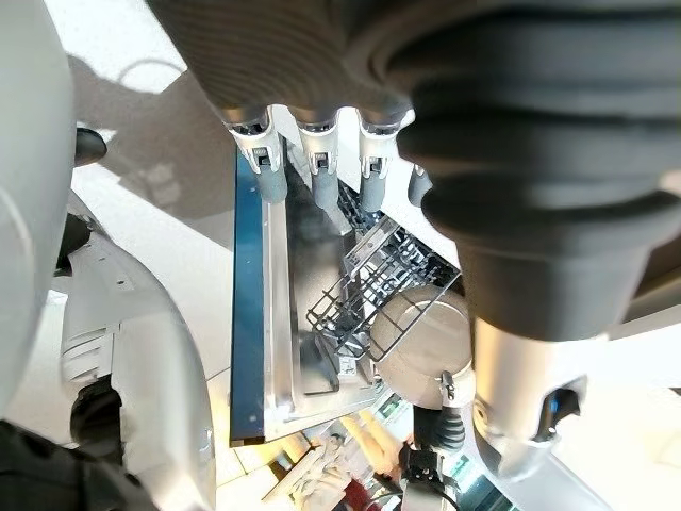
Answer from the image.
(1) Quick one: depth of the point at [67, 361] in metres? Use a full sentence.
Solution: The point at [67, 361] lies at roughly 0.268 m from the camera.
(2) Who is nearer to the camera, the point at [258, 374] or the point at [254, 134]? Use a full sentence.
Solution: Comparing the point at [258, 374] and the point at [254, 134], the smaller distance from the camera belongs to the point at [254, 134].
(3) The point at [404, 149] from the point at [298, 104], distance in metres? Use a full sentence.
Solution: In the real scene, the point at [404, 149] and the point at [298, 104] are separated by 0.039 m, point to point.
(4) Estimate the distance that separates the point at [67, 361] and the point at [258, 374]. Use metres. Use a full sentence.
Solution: A straight line from the point at [67, 361] to the point at [258, 374] would be 0.212 m long.
